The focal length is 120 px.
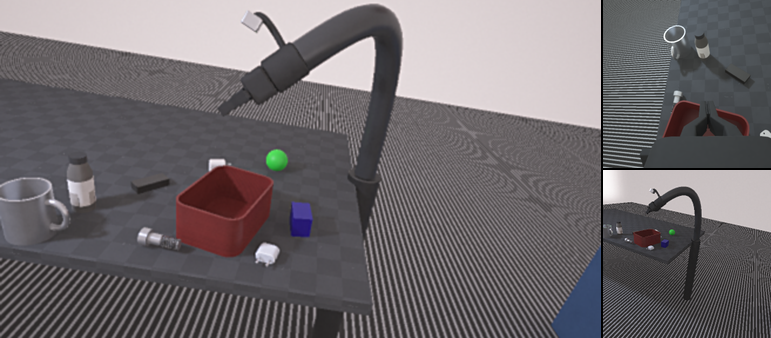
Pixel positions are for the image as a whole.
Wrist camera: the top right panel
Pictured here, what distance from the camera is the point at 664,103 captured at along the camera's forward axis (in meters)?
0.421

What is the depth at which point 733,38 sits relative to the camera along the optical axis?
1.498 feet

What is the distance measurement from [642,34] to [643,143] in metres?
1.398

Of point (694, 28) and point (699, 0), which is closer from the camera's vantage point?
point (694, 28)

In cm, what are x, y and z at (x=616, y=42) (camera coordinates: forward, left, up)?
(184.4, 101.7, 59.4)

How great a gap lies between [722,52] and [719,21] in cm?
16.9

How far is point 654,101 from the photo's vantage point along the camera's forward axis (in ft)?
4.145

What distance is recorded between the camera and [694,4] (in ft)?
1.985

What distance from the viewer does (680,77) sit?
1.467ft

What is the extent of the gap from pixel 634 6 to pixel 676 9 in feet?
2.710

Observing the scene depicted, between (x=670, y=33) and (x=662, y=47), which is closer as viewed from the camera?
(x=670, y=33)

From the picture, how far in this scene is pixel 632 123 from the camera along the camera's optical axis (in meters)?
1.227

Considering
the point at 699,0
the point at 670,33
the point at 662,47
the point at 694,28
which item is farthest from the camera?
the point at 662,47

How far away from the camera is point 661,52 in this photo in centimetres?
152.8

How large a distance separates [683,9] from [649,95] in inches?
36.91

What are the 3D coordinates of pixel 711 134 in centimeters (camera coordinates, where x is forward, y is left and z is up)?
(33.7, -7.0, -14.1)

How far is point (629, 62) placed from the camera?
5.228ft
